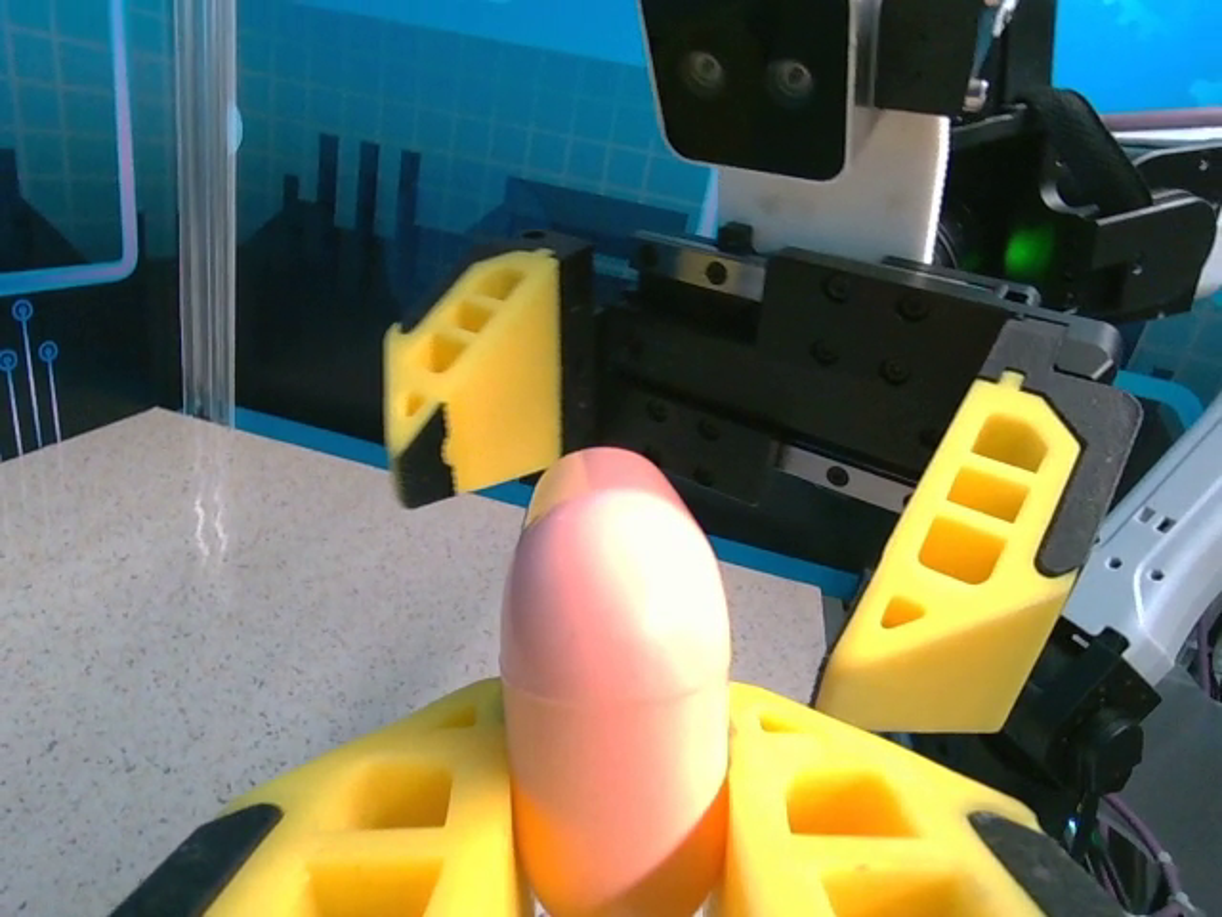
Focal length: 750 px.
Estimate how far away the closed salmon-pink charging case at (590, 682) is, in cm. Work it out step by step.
Actual size ≈ 1.9 cm
Edges: (503, 682), (728, 682)
Size in the image = 728 - 503 = 225 px
Depth = focal length · actual size / size in the image = 750 · 1.9 / 225 = 6.3 cm
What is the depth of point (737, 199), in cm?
17.5
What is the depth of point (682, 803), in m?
0.06
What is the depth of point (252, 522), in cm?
61.1
